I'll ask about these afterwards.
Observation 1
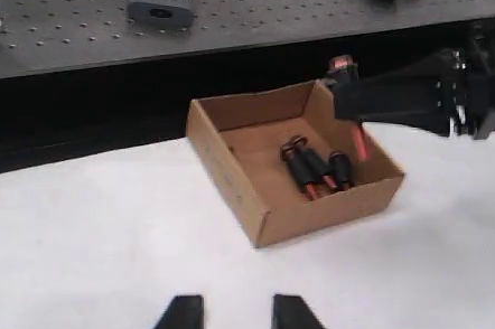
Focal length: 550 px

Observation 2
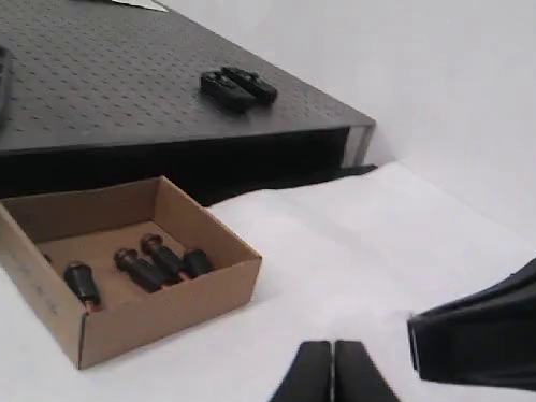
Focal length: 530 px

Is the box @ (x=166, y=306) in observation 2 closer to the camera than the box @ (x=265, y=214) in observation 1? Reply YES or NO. YES
